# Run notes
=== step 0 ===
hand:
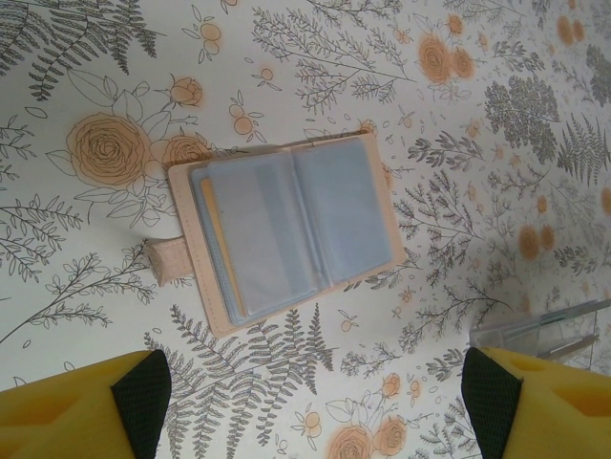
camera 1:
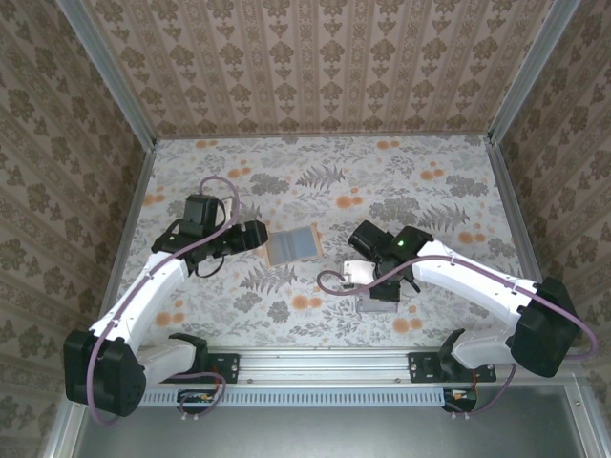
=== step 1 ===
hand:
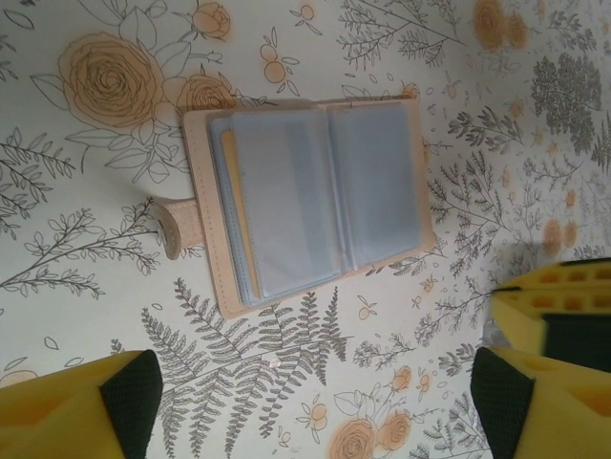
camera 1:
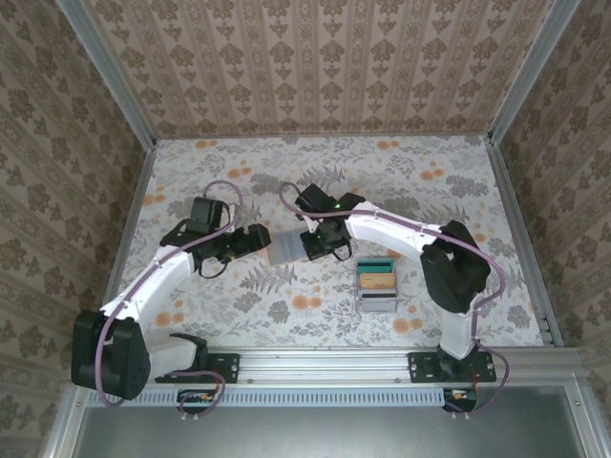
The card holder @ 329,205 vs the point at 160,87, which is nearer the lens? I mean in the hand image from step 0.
The point at 160,87

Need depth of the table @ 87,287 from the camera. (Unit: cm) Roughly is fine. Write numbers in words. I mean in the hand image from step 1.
Sixteen centimetres

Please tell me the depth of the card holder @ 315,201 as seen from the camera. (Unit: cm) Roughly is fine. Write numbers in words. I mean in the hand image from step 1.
Twenty-one centimetres

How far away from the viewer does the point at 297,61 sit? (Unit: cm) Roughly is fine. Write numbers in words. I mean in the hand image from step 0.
Twenty-seven centimetres

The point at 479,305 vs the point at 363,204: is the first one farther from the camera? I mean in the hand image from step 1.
Yep

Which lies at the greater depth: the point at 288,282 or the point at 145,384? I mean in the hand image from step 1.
The point at 288,282

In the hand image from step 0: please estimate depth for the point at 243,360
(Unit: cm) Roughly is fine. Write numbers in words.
Twenty-three centimetres

